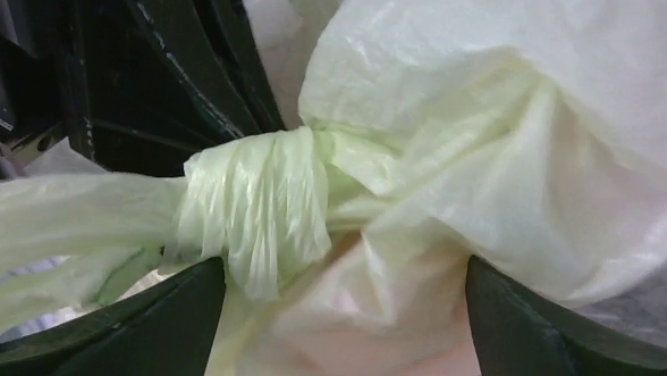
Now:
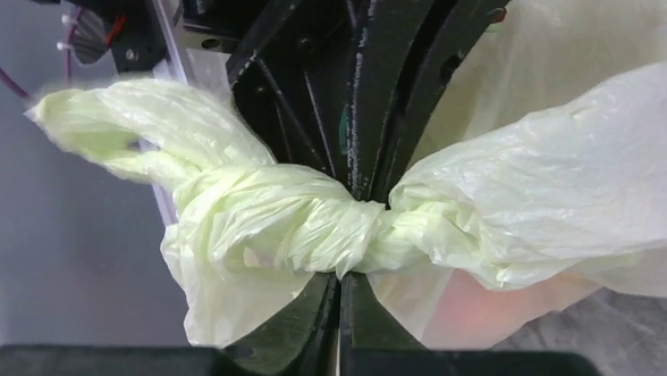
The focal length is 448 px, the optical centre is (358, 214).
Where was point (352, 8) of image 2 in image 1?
moved
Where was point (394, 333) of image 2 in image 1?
on the gripper
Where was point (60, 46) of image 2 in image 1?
out of view
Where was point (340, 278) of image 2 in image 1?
moved
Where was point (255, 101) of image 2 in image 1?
moved
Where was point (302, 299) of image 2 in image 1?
on the gripper
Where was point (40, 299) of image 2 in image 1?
out of view
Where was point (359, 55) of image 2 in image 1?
moved
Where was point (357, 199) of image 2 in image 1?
moved
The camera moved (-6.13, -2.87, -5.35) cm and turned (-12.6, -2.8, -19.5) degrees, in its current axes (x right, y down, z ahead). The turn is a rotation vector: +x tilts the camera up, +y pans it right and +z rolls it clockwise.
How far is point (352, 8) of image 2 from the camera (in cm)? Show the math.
Same point in image 1: it moved, so can't triangulate
Depth by eye: about 11.6 cm
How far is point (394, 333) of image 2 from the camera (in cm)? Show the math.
Same point in image 1: it moves with the camera, so can't triangulate
Depth by eye: about 8.6 cm
